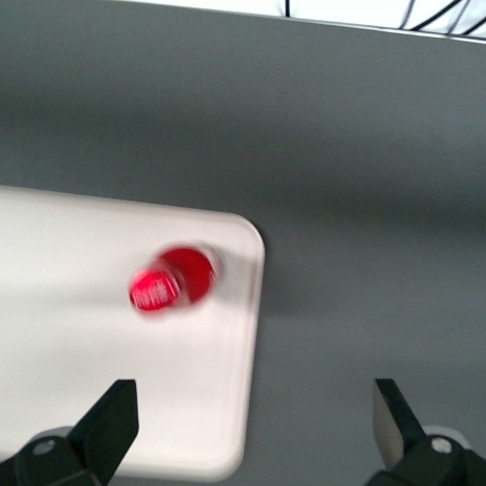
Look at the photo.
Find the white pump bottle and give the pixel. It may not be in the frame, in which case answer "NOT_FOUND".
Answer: NOT_FOUND
